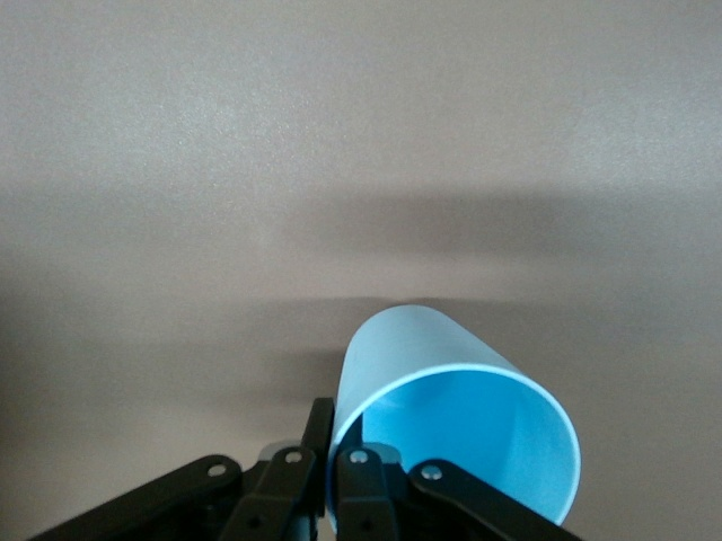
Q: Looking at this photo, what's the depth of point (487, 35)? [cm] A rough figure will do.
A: 19 cm.
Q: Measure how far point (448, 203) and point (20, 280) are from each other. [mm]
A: 217 mm.
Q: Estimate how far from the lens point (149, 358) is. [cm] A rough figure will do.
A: 23 cm.
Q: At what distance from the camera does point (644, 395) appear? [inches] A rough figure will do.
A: 9 in.
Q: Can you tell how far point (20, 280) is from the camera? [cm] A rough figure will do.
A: 22 cm.
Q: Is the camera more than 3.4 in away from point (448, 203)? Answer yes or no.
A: Yes.
